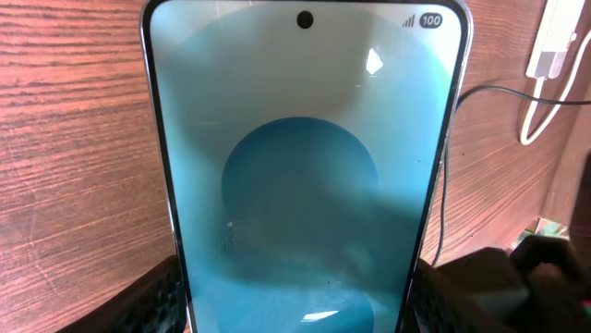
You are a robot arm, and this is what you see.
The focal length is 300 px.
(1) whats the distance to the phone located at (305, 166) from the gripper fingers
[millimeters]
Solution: Looks like 39 millimeters.
